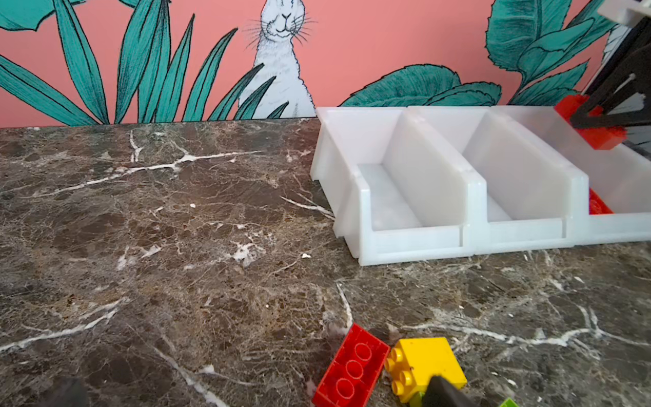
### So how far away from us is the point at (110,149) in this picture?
The point at (110,149) sits about 39.9 cm away.

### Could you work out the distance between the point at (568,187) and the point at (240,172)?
approx 34.6 cm

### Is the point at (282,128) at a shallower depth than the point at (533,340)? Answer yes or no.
no

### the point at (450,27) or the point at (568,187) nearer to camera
Should be the point at (568,187).

